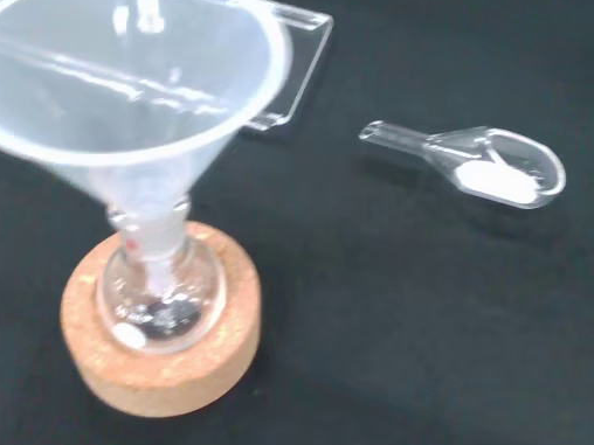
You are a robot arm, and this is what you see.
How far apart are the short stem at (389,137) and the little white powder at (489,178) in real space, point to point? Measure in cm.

5.8 cm.

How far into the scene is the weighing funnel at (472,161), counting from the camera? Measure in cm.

37.1 cm.

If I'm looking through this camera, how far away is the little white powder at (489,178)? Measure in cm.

36.9 cm.

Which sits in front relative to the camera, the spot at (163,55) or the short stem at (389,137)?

The spot at (163,55).

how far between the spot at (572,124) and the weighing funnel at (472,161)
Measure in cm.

7.9 cm.

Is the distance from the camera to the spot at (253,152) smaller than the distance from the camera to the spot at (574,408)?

No.

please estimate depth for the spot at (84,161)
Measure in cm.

19.7 cm.

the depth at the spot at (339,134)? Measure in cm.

39.1 cm.

